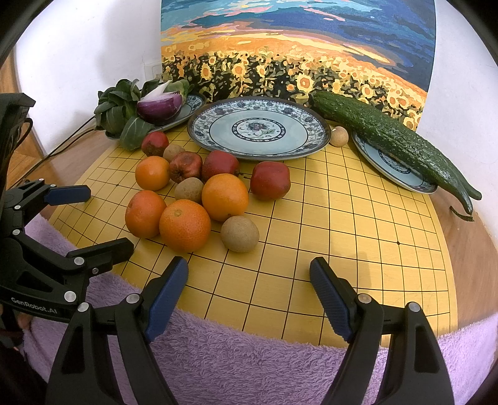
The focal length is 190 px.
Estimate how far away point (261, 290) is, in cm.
11.2
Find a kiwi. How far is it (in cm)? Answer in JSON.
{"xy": [239, 231], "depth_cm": 11.7}
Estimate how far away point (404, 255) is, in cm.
12.1
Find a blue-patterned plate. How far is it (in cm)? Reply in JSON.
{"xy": [253, 128], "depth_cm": 22.6}
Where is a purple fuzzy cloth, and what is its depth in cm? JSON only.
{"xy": [208, 362], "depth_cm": 7.9}
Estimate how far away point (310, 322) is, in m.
0.098
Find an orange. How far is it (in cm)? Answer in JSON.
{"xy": [225, 196], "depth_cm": 12.7}
